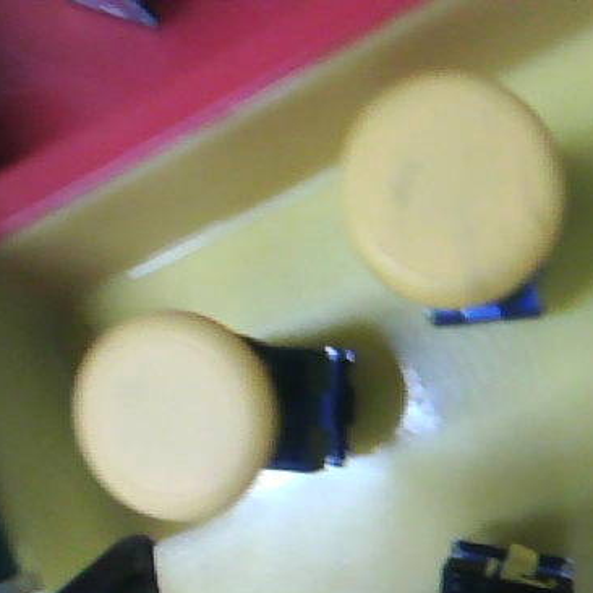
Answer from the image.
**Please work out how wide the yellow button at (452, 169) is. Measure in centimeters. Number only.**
3.7

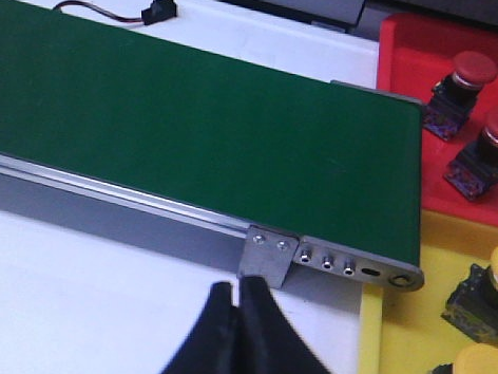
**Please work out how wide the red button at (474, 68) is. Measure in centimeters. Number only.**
3.6

